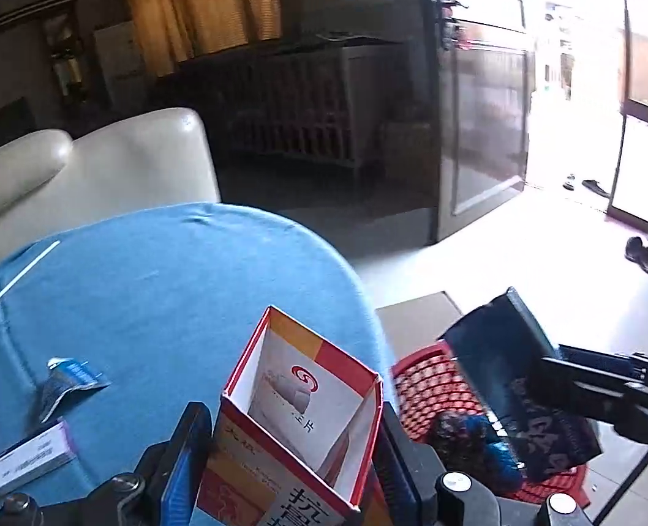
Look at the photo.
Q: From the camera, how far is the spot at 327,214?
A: It's 6.3 feet away.
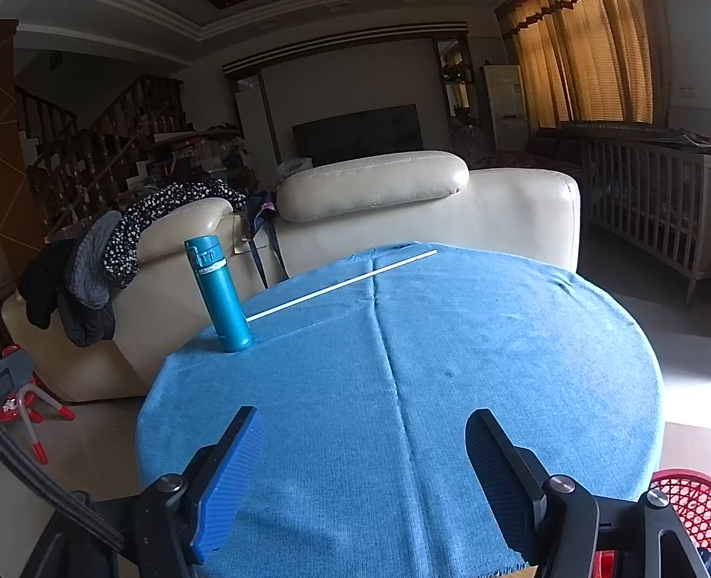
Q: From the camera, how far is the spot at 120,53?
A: It's 8.6 feet away.
